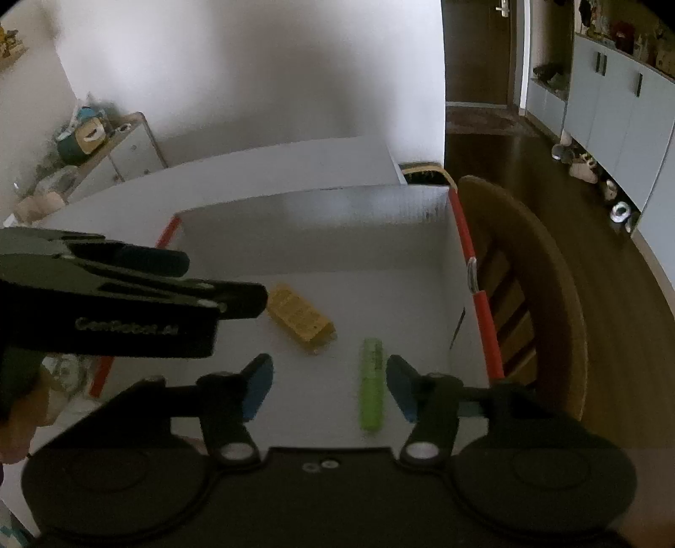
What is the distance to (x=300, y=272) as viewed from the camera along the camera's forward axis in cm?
34.9

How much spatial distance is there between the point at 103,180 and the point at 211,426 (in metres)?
1.215

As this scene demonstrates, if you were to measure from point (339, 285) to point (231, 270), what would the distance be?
0.128 metres

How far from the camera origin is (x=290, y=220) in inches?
11.50

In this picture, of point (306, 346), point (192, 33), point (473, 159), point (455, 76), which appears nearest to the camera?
point (306, 346)

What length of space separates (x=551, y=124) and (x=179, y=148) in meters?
2.570

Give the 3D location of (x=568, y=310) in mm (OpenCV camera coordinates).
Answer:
(216, 21, 225)

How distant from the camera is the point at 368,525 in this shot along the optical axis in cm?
3.8

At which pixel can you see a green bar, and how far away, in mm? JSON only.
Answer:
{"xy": [371, 384], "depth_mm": 245}

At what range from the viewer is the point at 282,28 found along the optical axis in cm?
81.8

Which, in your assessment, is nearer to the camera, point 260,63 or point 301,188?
point 301,188

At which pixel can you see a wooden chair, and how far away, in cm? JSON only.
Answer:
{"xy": [544, 270], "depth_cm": 27.2}

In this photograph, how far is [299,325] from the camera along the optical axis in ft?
0.891

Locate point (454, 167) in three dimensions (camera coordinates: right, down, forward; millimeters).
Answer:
(758, -733, 1722)

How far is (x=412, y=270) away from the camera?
32.4 cm

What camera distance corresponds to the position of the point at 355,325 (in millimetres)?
297

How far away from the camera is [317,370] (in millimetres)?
274

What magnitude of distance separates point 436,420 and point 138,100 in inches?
59.86

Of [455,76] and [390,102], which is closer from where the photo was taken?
[390,102]
